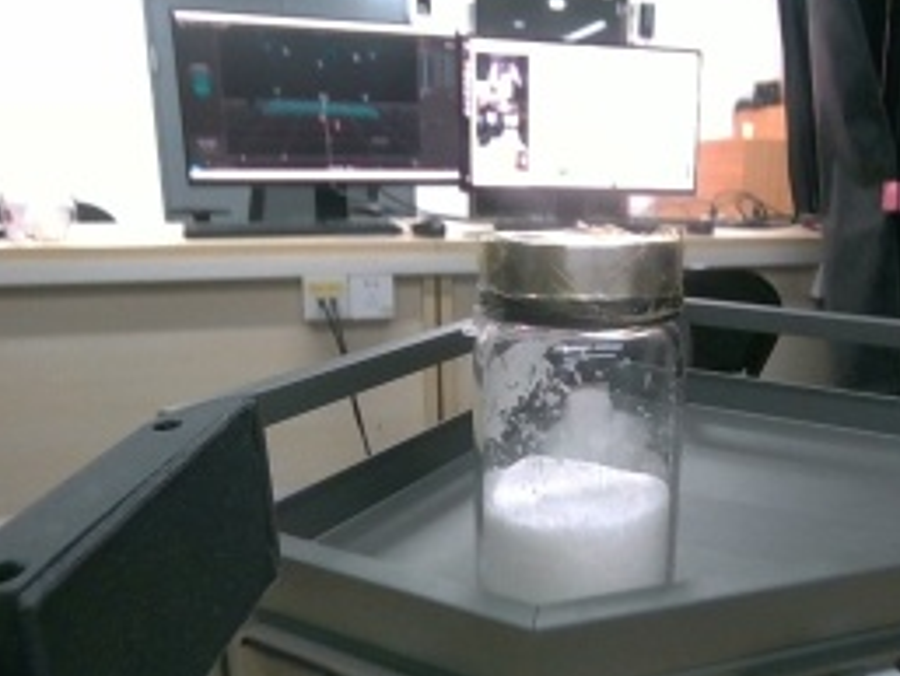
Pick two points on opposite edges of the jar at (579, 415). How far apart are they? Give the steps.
Actual size ~ 5.9 cm
Edge pixels: (474, 415), (681, 415)
Apparent size = 681 - 474 = 207 px
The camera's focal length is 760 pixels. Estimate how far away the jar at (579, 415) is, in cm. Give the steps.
Distance = focal length * actual size / apparent size = 760 * 5.9 / 207 = 21.7 cm
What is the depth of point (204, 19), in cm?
159.0
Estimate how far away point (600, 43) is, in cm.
181.3
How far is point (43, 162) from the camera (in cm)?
334.8
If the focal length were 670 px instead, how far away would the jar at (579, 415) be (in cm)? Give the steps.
Distance = focal length * actual size / apparent size = 670 * 5.9 / 207 = 19.1 cm
